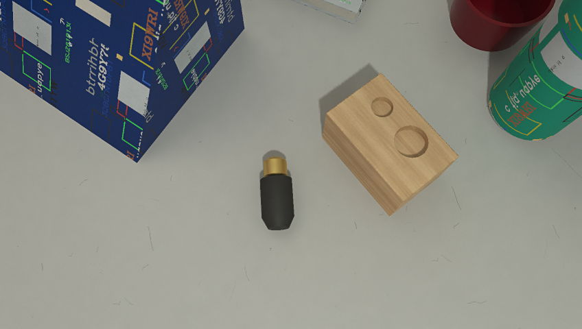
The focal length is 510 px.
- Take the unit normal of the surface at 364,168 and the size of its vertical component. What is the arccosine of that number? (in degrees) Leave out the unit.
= 90
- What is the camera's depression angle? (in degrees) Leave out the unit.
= 72
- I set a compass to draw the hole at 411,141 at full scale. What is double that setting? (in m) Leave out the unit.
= 0.02
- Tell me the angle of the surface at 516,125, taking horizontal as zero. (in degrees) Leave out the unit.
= 90
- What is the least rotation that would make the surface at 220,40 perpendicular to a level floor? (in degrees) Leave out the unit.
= 0
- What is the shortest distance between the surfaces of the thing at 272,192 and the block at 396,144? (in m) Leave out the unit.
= 0.03
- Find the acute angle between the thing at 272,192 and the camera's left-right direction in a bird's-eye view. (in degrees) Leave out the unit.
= 86
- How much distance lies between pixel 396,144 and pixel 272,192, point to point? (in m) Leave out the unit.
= 0.08
